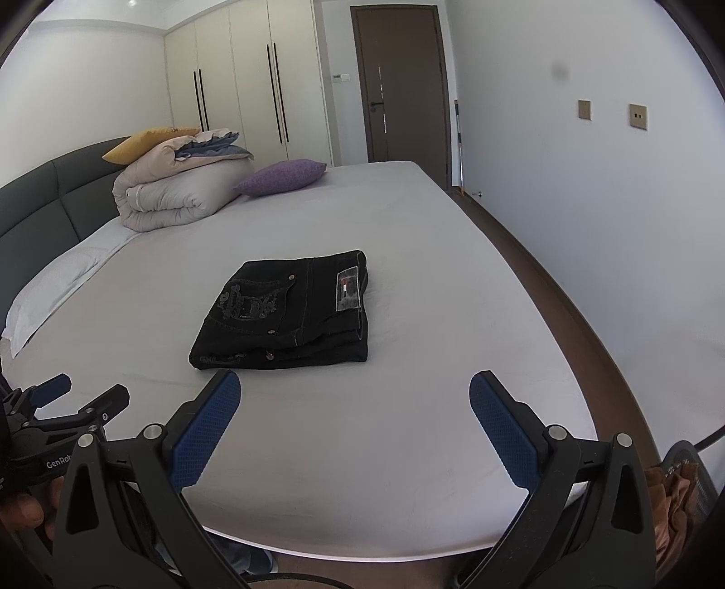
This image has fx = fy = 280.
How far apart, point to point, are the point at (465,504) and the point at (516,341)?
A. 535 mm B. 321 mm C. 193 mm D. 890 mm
C
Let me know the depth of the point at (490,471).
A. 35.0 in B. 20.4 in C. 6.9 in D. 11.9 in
C
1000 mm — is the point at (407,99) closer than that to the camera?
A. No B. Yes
A
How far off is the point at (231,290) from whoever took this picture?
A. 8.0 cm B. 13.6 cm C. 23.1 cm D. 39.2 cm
D
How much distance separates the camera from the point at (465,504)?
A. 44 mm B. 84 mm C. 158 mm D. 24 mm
C
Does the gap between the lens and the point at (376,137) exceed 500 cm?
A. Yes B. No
B
